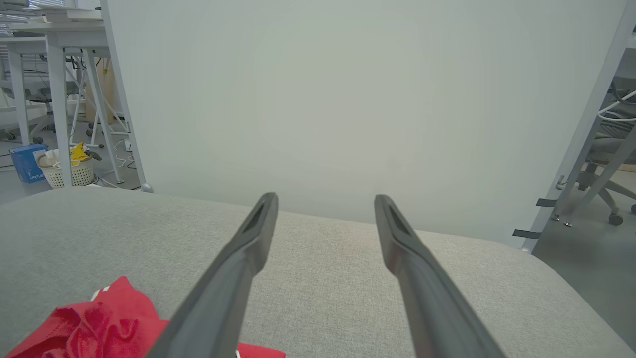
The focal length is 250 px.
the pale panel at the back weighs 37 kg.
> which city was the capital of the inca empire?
cusco was the capital of the inca empire.
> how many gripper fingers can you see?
there are two gripper fingers.
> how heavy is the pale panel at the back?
it weighs 37 kg.
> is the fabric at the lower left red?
yes, it's red
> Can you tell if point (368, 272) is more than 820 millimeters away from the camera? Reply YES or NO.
NO
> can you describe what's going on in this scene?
a gripper is pointing out over a grey, textured surface with some crumpled red fabric at the lower left. a big pale panel stands behind it, and parts of a room with tables, a basket and office chairs show on either side.
